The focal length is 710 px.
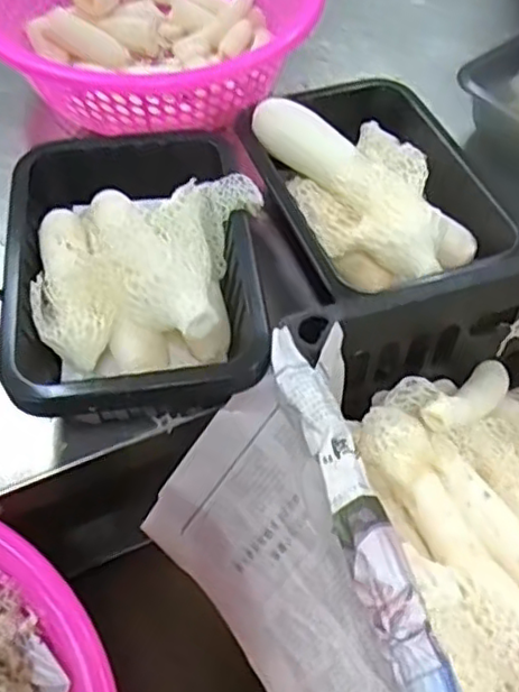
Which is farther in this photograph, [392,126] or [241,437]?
[392,126]

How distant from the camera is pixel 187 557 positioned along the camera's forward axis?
493mm

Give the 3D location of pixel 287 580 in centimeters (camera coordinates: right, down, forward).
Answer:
(1.8, 14.9, 45.4)

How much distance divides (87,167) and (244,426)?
0.736 feet

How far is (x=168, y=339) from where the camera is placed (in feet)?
1.537

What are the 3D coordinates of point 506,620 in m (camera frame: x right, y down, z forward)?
(0.140, 0.156, 0.400)

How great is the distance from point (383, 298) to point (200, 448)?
0.154 metres

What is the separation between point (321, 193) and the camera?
0.526 meters

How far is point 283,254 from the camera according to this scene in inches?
21.70

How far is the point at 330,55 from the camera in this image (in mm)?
693

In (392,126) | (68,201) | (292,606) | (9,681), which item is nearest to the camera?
(9,681)

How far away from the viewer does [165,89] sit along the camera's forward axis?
0.535 metres

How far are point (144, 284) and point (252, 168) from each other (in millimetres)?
146

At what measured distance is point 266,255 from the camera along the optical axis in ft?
1.818

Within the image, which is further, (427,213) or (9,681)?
(427,213)

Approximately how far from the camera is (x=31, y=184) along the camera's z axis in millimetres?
504

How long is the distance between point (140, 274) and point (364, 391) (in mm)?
185

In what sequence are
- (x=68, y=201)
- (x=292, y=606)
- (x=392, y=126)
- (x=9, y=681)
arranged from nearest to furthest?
(x=9, y=681), (x=292, y=606), (x=68, y=201), (x=392, y=126)

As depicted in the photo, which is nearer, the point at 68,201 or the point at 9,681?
the point at 9,681

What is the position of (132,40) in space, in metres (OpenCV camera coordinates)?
(-0.116, -0.280, 0.659)

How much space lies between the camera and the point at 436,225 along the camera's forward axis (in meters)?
0.485

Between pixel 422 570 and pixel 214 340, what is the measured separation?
187 millimetres

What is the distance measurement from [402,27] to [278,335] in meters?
0.463
